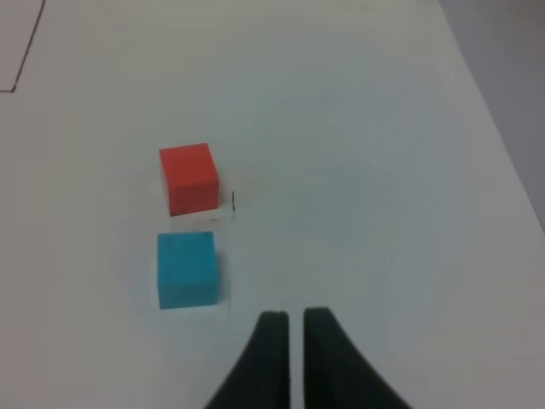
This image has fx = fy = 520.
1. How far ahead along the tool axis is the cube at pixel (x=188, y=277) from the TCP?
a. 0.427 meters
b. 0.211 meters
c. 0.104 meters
b. 0.211 meters
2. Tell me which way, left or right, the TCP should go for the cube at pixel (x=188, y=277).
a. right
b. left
b. left
